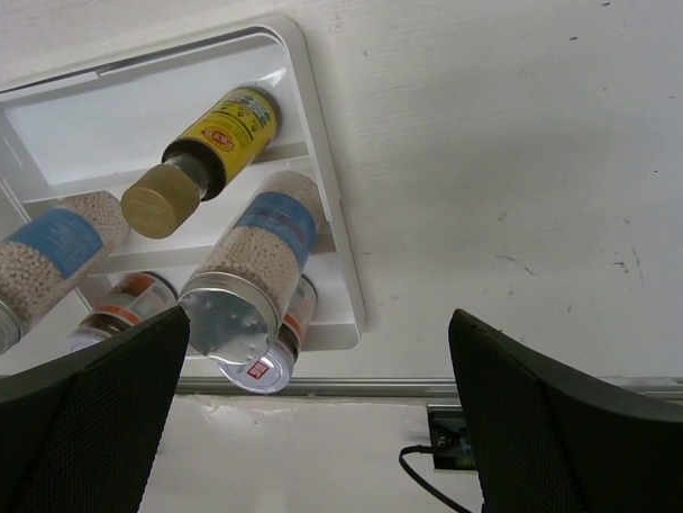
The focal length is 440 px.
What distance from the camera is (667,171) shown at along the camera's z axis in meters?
0.30

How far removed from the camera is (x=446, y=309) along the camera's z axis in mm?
401

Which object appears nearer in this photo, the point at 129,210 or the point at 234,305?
the point at 129,210

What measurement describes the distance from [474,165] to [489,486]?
10.04 inches

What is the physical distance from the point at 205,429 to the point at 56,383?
0.55 m

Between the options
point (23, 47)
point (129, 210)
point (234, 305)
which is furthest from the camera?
point (23, 47)

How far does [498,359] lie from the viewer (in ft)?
0.34

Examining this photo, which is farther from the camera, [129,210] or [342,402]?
[342,402]

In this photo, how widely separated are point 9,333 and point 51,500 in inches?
10.48

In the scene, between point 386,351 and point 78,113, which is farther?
point 386,351

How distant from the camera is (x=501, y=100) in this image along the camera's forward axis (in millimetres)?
296

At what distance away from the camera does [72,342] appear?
1.190 feet

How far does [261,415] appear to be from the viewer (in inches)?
21.15

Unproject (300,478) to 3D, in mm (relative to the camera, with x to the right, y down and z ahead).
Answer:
(-57, 309, 601)

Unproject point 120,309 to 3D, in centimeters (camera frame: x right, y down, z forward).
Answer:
(-19.7, 4.8, 38.6)

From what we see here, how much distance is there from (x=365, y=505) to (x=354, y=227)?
446 mm

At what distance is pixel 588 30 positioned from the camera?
26.6 centimetres

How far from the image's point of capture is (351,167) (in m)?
0.34

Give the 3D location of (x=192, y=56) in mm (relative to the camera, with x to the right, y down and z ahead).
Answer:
(-104, -140, 308)

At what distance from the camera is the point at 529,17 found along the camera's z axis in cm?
26.8

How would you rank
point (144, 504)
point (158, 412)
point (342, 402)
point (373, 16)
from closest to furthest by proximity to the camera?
point (158, 412) → point (373, 16) → point (342, 402) → point (144, 504)

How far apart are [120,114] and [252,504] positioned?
23.63 inches

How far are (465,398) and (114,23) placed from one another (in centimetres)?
34.4
